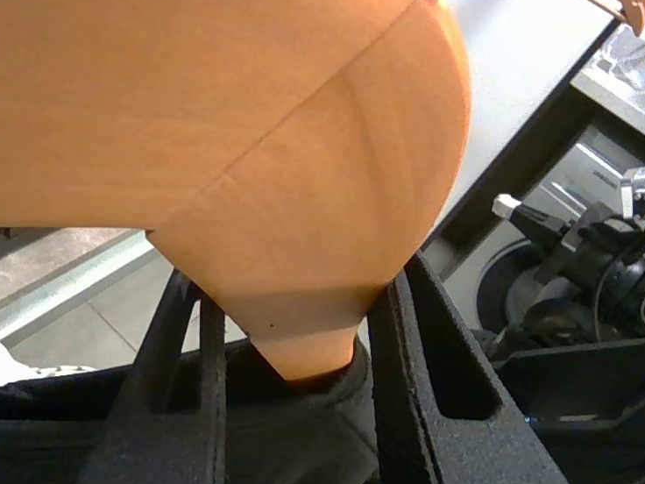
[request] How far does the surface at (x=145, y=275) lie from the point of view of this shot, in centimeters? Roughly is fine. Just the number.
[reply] 170
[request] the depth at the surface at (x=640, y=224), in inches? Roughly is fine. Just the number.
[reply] 22
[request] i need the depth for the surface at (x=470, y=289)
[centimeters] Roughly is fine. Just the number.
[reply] 174
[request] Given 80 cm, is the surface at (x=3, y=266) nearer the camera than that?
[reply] No
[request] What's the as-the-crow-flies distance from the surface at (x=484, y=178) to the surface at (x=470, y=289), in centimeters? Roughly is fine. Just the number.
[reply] 34
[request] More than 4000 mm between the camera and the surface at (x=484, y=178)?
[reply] No
